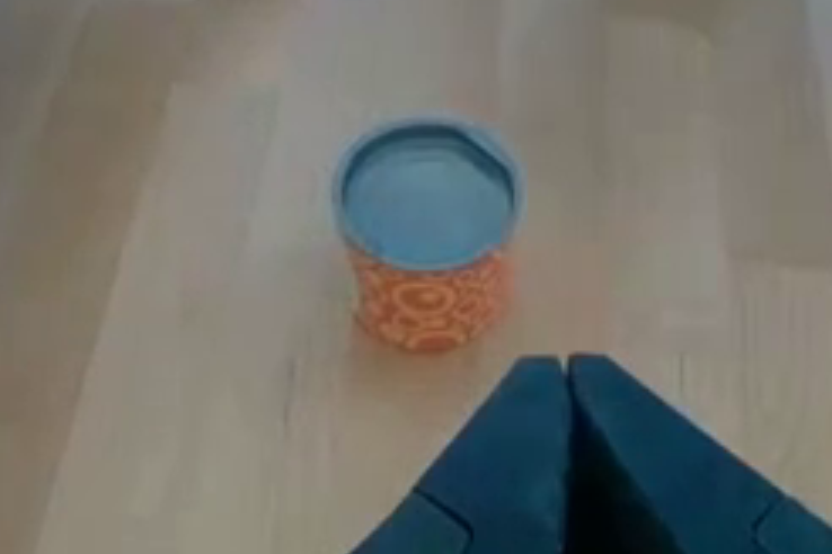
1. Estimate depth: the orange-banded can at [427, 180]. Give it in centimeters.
~38.8 centimeters.
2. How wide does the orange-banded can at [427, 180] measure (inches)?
~2.2 inches.
